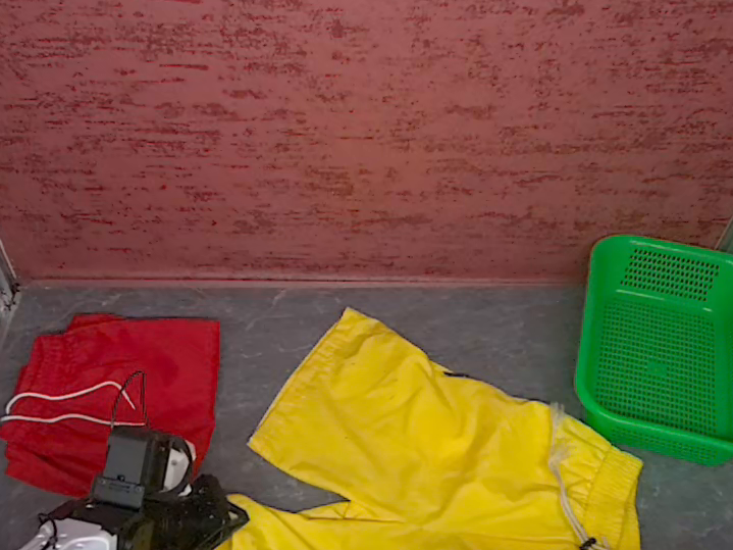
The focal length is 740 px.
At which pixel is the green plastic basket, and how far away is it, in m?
(680, 356), 1.137 m
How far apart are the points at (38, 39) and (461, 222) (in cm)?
65.3
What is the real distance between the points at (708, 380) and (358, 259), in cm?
57.2
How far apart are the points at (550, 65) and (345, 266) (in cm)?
44.8
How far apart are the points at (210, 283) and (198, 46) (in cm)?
42.0
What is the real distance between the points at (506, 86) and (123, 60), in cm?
50.5
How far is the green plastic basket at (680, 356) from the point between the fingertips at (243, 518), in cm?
71.6
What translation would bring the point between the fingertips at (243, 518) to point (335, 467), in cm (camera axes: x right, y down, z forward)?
11.5, -4.6, 11.0
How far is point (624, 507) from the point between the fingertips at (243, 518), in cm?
49.1
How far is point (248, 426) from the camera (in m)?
1.058
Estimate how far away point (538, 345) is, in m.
1.156
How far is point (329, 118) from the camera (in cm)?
102.4
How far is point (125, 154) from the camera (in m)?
1.072
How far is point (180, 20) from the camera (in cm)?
91.7
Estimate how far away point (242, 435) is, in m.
1.031
